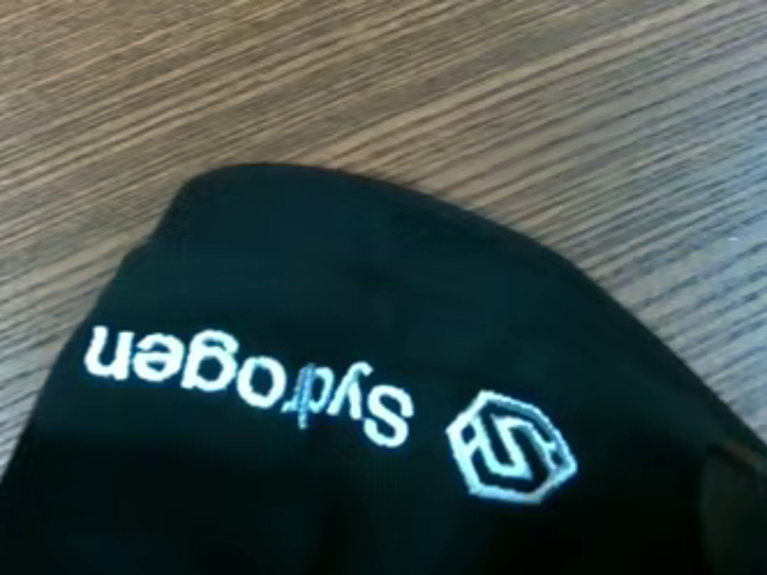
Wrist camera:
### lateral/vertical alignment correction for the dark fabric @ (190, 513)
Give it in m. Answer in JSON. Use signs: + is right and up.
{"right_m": -0.02, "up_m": -0.01}

